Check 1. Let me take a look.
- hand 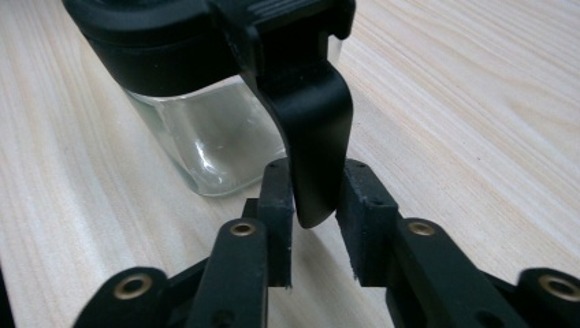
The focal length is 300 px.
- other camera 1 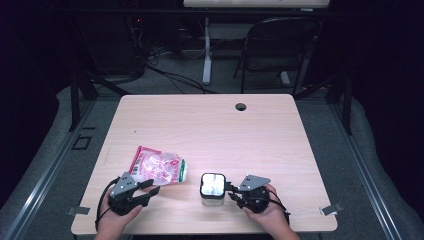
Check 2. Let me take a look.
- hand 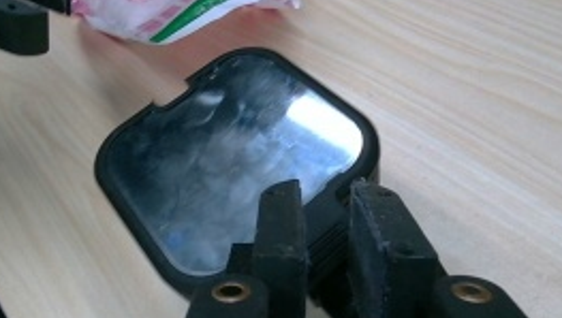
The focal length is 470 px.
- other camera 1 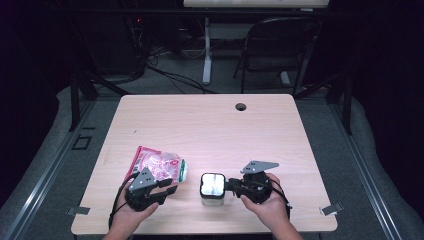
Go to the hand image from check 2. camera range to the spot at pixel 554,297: 7.0 inches
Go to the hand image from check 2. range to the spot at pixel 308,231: 4.3 inches
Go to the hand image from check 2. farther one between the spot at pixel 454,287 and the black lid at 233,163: the black lid at 233,163
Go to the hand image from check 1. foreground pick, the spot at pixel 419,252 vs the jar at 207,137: the spot at pixel 419,252
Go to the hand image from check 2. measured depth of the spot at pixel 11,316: 8.8 inches
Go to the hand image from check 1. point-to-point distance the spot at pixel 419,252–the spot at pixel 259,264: 1.3 inches
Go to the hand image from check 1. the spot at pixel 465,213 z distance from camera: 5.2 inches
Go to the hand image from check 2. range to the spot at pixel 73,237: 9.6 inches
